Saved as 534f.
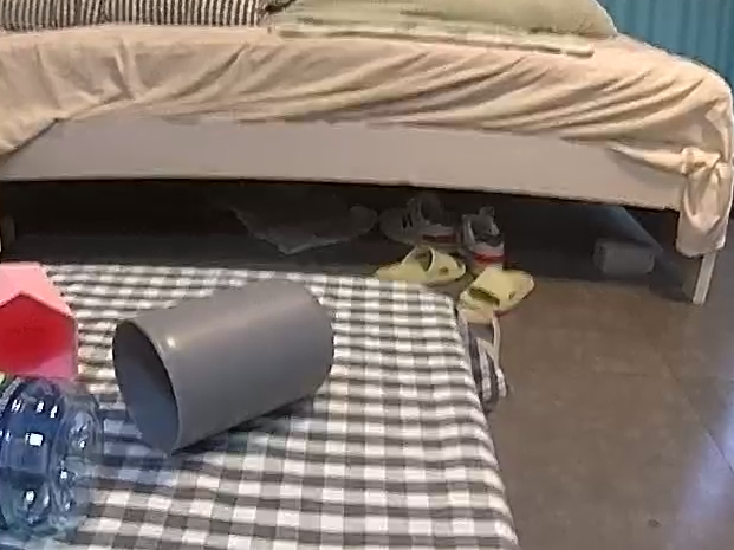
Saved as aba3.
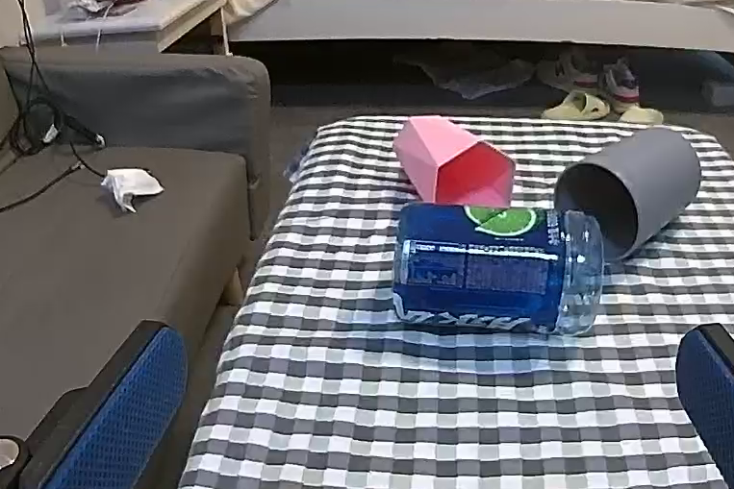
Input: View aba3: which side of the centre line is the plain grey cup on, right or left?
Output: right
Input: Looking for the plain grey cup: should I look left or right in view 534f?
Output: left
